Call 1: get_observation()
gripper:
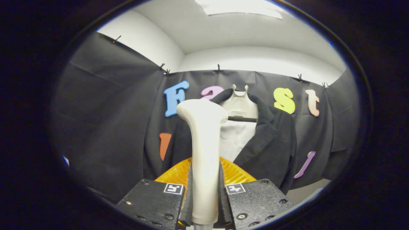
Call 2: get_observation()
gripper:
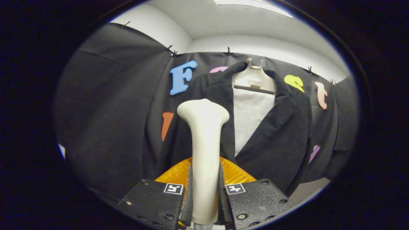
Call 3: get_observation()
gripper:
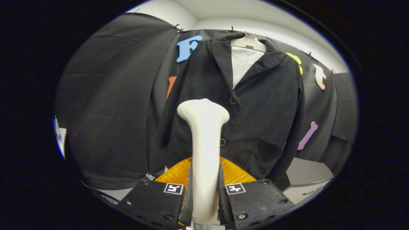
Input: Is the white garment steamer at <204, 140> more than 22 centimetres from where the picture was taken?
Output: No
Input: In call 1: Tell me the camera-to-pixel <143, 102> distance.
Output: 69.2 centimetres
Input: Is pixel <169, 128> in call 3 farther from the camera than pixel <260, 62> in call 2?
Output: No
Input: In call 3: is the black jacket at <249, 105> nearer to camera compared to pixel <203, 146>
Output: No
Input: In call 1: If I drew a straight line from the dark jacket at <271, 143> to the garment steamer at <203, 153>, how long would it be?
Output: 20.7 centimetres
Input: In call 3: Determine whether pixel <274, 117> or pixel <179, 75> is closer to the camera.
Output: Pixel <274, 117>
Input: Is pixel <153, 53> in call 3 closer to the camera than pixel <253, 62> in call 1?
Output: Yes
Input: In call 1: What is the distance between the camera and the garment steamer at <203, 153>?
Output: 11.0 centimetres
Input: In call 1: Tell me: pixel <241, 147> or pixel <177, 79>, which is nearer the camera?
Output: Pixel <241, 147>
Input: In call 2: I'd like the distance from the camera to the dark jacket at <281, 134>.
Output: 17.7 centimetres
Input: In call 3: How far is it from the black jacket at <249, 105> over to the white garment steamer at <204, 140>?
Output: 16.8 centimetres
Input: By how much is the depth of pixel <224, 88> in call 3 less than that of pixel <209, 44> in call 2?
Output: 86.2 centimetres
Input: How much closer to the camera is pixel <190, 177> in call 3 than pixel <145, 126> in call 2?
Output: 52.2 centimetres
